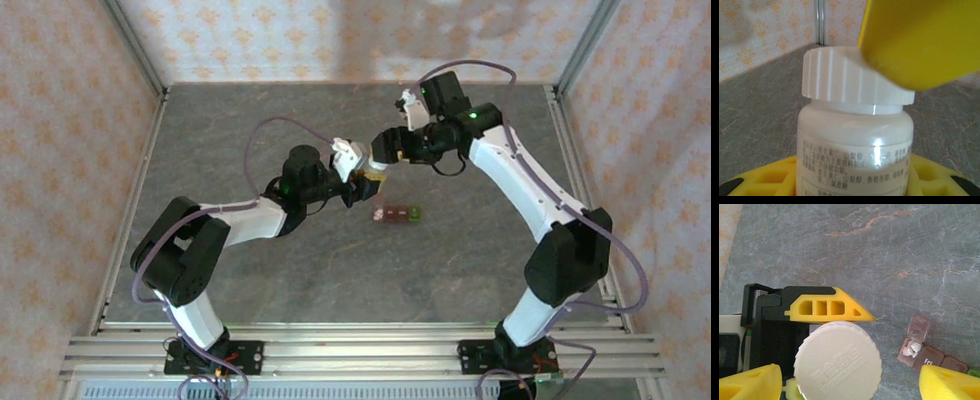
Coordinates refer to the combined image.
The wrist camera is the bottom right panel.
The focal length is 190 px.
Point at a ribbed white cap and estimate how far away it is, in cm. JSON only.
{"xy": [839, 367], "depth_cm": 8.7}
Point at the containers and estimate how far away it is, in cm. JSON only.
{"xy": [935, 357], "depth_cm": 24.8}
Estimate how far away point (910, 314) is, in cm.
29.0
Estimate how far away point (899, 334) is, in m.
0.297
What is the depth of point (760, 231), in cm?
51.0
